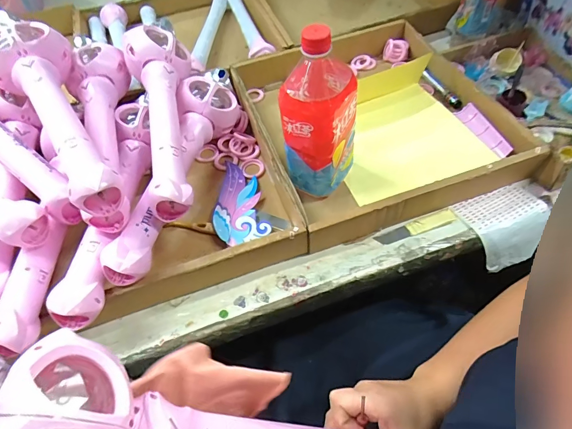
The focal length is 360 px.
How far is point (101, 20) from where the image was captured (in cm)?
78.3

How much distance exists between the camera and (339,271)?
461 mm

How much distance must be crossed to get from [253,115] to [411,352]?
40.8 centimetres

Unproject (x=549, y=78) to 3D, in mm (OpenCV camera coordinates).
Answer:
(468, -242, 644)

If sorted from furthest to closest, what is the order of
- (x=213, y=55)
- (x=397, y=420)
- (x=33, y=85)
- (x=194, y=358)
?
(x=213, y=55) → (x=33, y=85) → (x=397, y=420) → (x=194, y=358)

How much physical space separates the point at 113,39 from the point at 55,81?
1.259ft

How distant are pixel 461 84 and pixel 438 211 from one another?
0.27 metres

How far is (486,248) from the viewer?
0.48m

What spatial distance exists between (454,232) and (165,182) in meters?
0.37

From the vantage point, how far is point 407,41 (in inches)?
26.99

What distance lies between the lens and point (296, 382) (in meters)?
0.50

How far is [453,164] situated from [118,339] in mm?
515

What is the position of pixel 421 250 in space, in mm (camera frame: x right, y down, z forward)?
(175, 47, 469)

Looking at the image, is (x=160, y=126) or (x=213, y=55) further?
(x=213, y=55)

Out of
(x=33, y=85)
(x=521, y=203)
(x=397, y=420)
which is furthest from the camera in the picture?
(x=521, y=203)

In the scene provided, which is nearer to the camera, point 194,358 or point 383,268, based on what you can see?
point 194,358

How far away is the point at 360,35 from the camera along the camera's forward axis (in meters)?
0.69

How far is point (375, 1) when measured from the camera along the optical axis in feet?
2.77

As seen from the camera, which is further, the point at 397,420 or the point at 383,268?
the point at 383,268

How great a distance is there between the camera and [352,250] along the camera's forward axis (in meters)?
0.48

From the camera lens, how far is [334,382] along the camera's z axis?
0.50 m

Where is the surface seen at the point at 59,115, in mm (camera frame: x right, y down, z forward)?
(-253, -111, 404)

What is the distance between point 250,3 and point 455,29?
1.358ft
